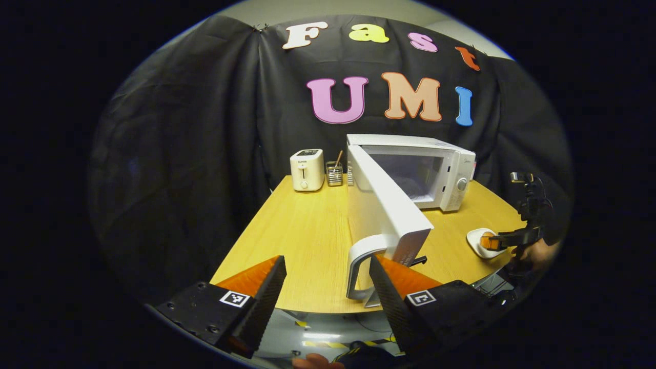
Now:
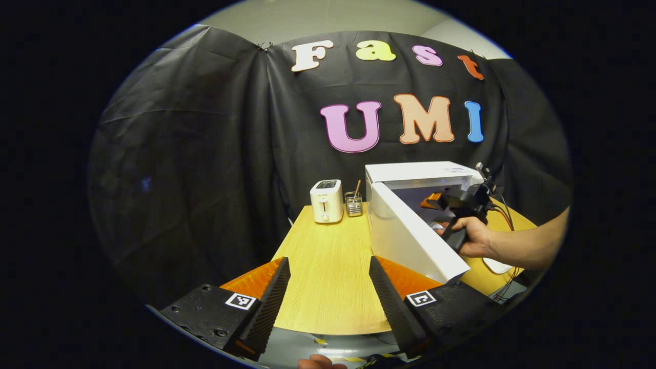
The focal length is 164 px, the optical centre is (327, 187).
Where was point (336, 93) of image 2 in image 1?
[324, 68]
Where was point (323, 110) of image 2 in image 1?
[309, 83]
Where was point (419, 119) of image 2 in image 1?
[407, 96]
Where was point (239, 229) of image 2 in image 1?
[218, 197]
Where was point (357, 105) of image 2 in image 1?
[345, 80]
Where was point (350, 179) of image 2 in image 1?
[332, 149]
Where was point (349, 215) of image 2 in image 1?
[329, 184]
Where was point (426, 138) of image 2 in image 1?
[412, 115]
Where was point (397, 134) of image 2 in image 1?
[382, 109]
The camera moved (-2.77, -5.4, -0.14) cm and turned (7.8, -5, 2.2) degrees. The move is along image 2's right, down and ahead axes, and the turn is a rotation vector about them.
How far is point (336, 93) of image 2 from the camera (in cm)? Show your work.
Same point in image 1: (324, 68)
Lens distortion: too large to triangulate
Depth by eye ≈ 71.5 cm
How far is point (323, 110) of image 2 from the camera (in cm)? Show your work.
Same point in image 1: (309, 83)
Lens distortion: too large to triangulate
Depth by eye ≈ 76.5 cm
